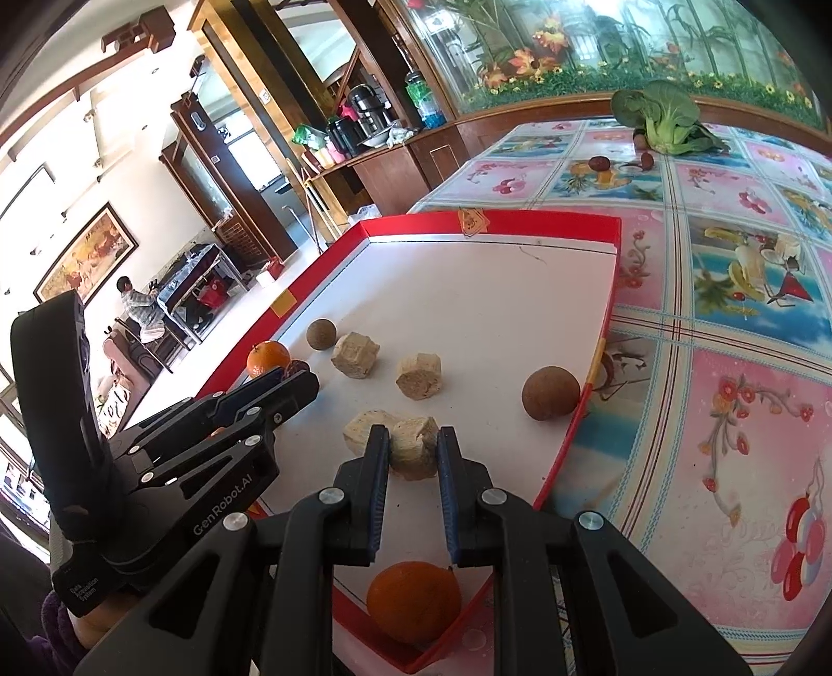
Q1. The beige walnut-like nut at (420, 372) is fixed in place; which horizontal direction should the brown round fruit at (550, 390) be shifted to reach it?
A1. left

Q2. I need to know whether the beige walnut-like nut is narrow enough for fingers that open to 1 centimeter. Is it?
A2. Nope

